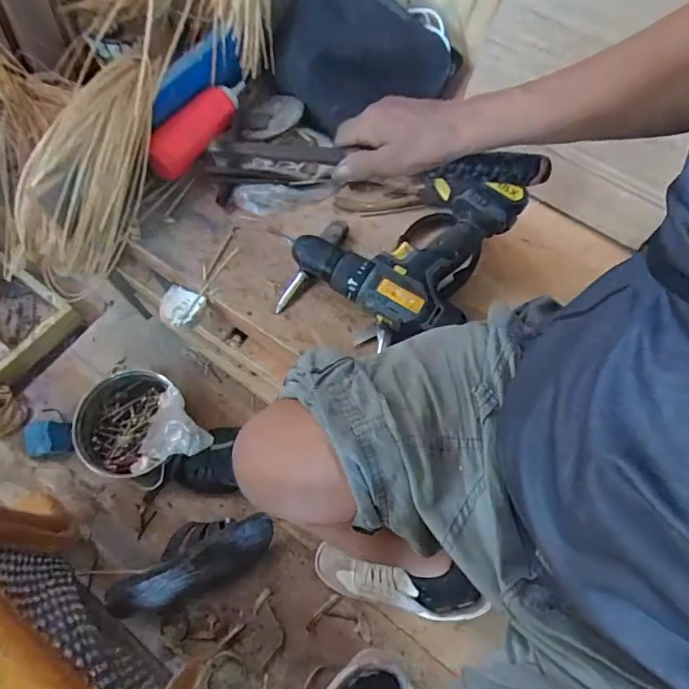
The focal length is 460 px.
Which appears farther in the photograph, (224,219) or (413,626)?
(413,626)

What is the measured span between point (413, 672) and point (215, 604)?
0.308 metres

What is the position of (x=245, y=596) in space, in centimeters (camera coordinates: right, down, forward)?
(-15.2, 38.5, 70.8)

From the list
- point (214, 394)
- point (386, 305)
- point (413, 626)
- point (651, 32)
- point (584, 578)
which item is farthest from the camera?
point (214, 394)

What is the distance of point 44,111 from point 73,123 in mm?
669

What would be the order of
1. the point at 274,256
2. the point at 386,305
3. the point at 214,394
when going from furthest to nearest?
the point at 214,394, the point at 274,256, the point at 386,305

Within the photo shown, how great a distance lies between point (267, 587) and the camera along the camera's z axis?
27.82 inches

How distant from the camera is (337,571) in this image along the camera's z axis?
686mm

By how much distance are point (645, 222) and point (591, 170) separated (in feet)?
0.302

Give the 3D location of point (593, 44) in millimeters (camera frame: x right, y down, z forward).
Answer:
(282, -339, 524)

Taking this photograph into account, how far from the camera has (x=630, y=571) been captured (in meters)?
0.243

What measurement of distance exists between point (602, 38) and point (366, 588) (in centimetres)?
75.5

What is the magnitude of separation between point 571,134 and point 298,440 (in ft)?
1.100

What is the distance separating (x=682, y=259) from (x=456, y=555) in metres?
0.266

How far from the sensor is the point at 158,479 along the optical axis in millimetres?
730

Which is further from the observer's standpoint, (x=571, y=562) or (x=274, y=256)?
(x=274, y=256)

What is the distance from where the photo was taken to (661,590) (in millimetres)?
232

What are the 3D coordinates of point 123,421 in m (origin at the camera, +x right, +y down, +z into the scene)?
(-0.371, 0.130, 0.780)

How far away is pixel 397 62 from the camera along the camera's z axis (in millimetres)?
597

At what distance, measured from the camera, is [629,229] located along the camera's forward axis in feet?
1.882

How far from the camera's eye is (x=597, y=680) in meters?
0.291

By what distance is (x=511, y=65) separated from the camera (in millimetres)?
559

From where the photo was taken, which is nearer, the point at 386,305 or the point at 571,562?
the point at 571,562
